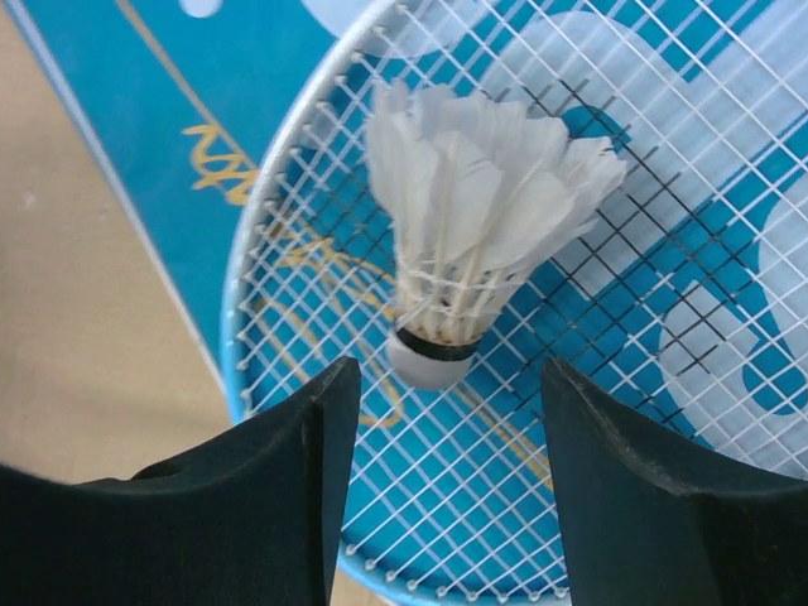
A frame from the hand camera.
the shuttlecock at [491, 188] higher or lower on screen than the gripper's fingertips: higher
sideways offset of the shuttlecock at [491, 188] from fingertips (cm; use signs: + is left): -1.0
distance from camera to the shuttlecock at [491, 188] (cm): 12.1
